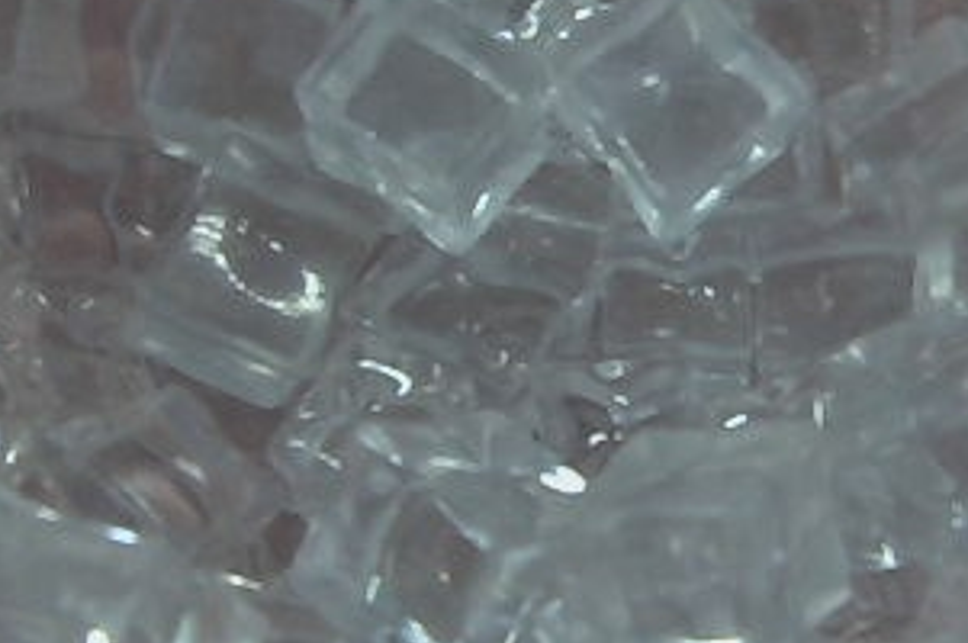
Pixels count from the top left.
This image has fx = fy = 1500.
the ice at <673, 94> breadth: 24 millimetres
the ice at <673, 94> depth value: 188 millimetres
